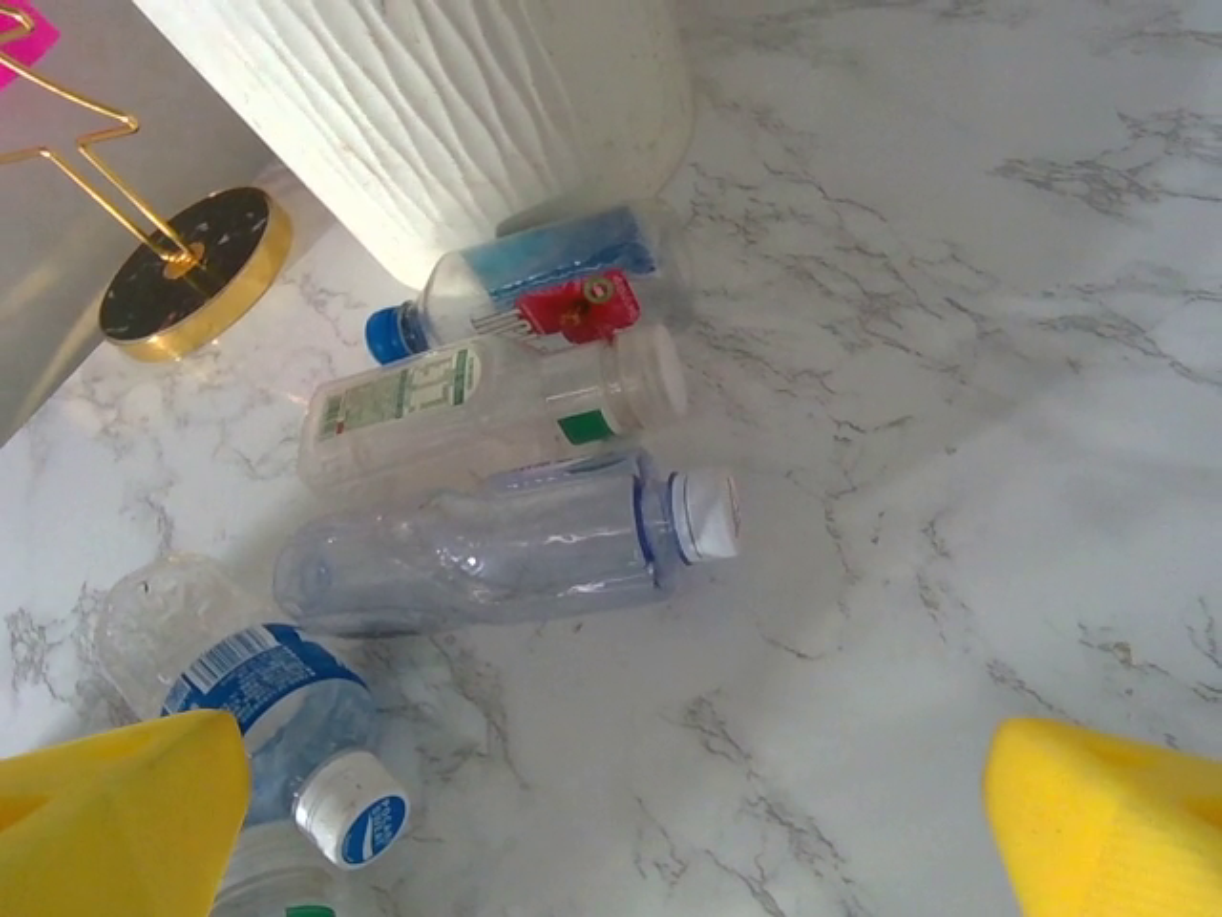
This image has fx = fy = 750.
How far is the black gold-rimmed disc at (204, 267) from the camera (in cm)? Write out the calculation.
Real size ≈ 14.3 cm
Edges: (120, 347), (274, 203)
Size in the image = √((274 − 120)² + (347 − 203)²) = 211 px
Depth = focal length × real size / size in the image = 750 × 14.3 / 211 = 50.8 cm
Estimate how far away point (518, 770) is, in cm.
27.0
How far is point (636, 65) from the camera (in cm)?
35.9
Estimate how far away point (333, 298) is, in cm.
47.6
